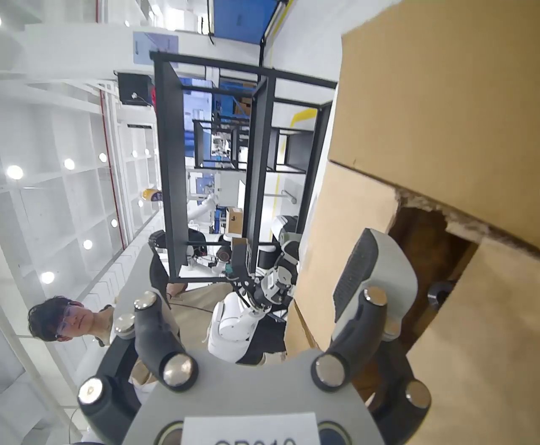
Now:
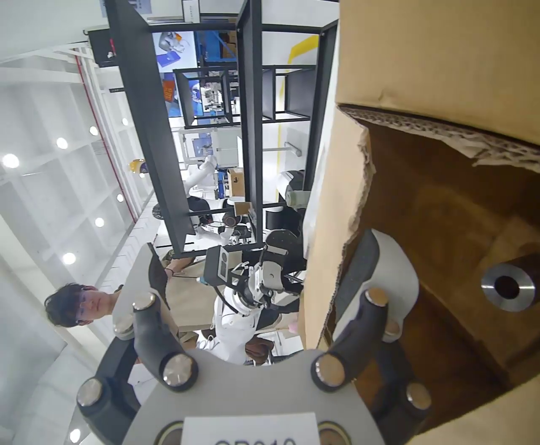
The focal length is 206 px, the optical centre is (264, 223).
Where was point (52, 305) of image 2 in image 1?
[35, 315]
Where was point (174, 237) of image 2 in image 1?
[173, 261]
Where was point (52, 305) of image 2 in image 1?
[36, 315]
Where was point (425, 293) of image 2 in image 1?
hidden
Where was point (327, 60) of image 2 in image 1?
[322, 128]
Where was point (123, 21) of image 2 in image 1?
[168, 81]
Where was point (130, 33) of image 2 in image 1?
[170, 90]
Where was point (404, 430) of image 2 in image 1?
on the gripper
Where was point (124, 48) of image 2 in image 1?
[165, 101]
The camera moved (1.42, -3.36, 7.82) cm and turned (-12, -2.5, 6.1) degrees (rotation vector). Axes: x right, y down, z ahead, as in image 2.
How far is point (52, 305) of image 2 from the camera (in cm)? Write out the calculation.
Match in image 1: (36, 315)
Lens distortion: too large to triangulate
Depth ≈ 78.1 cm
